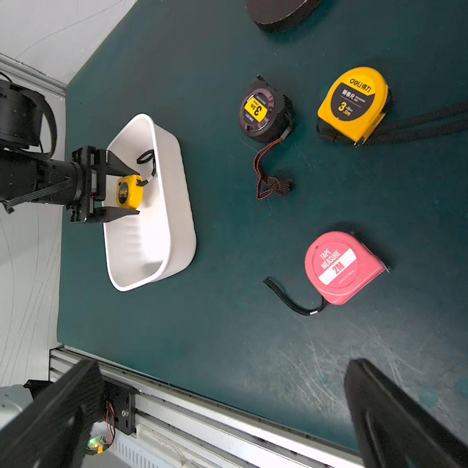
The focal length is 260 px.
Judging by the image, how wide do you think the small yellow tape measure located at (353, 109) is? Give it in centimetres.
About 5.9 centimetres across.
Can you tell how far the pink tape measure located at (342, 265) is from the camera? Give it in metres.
0.243 metres.
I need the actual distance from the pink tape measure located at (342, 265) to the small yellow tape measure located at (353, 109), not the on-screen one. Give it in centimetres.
That's roughly 13.8 centimetres.
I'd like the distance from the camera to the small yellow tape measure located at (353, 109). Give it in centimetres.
The small yellow tape measure located at (353, 109) sits about 24.9 centimetres away.
